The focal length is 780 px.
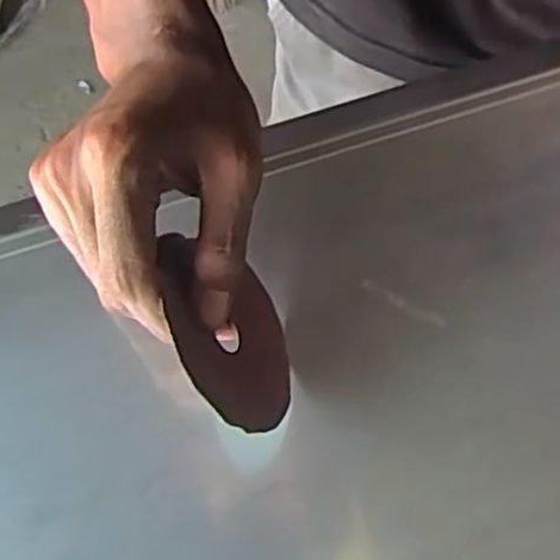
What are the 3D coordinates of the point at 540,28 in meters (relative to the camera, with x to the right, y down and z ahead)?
(0.155, -0.150, 0.462)

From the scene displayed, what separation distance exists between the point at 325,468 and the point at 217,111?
0.503 ft

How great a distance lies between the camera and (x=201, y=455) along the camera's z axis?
330 millimetres

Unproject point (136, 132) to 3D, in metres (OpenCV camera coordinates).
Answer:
(-0.051, -0.052, 0.277)

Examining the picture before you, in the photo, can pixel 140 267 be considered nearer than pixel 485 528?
Yes

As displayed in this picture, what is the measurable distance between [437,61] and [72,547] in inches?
13.74

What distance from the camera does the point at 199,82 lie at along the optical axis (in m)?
0.307

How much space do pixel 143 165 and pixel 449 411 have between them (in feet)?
0.545

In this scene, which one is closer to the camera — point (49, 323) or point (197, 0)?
point (197, 0)

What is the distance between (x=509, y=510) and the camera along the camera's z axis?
12.41 inches

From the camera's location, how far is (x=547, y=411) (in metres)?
0.331

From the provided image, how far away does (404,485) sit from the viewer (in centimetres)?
32.2

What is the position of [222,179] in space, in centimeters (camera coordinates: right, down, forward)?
(-2.2, -3.8, 29.4)

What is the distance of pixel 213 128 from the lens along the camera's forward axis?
295mm

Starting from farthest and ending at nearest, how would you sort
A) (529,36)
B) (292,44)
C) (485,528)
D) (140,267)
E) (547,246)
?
(292,44) > (529,36) > (547,246) > (485,528) > (140,267)

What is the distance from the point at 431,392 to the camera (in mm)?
338

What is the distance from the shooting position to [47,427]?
0.344 meters

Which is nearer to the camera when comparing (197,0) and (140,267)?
(140,267)

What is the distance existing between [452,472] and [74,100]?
1.266 m

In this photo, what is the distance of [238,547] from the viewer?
315 mm

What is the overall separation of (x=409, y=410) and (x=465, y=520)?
0.166 feet

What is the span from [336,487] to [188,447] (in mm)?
65

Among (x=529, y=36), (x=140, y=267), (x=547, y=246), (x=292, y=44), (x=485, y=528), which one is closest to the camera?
(x=140, y=267)
